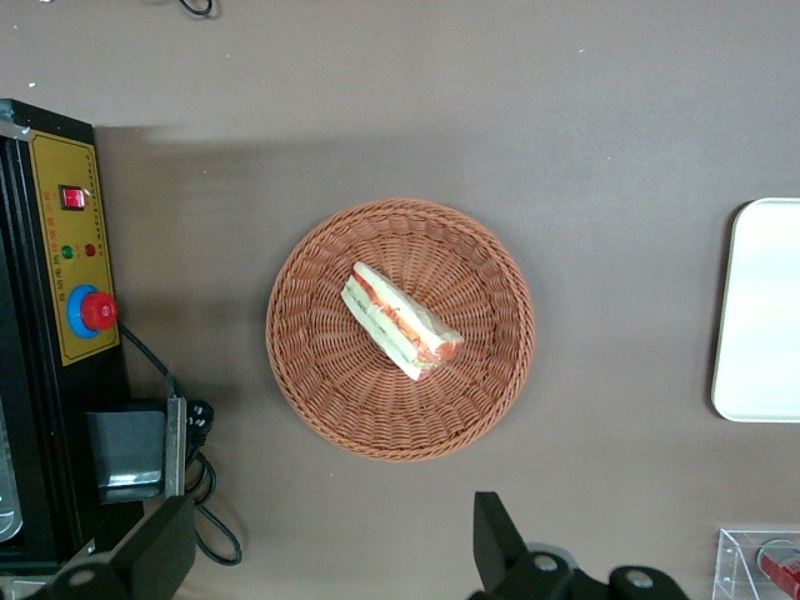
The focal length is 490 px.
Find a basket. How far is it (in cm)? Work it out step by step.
Position in the image: (351, 394)
Opposite edges: (266, 330), (534, 330)
Span in the image = 534 − 266 = 268 px
Actual span ≈ 29.1 cm
Depth = focal length × actual span / span in the image = 490 × 29.1 / 268 = 53.2 cm
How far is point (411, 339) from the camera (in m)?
0.47
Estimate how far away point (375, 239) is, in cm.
55.1
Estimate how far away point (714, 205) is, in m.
0.55
